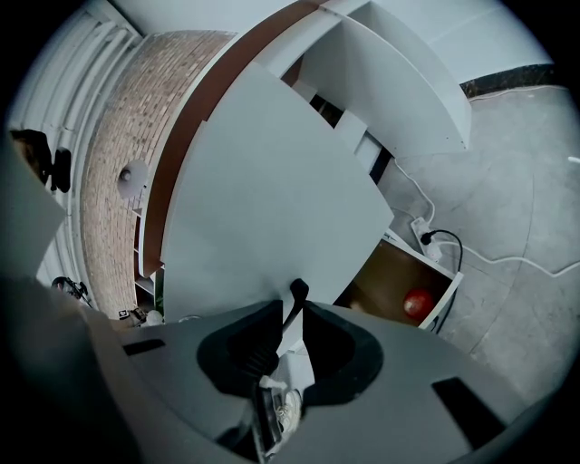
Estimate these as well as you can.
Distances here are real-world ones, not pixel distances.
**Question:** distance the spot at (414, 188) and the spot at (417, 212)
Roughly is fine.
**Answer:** 143 millimetres

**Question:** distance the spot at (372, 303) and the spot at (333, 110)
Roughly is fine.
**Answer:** 1005 millimetres

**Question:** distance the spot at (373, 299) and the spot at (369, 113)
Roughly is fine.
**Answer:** 799 millimetres

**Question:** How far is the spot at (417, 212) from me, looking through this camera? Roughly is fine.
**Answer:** 448 millimetres

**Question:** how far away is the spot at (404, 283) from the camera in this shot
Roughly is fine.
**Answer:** 313 millimetres

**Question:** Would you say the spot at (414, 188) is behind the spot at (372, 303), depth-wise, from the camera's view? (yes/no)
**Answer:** yes

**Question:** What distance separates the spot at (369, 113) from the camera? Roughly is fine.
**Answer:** 480 millimetres

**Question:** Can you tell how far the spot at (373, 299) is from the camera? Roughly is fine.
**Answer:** 370 millimetres

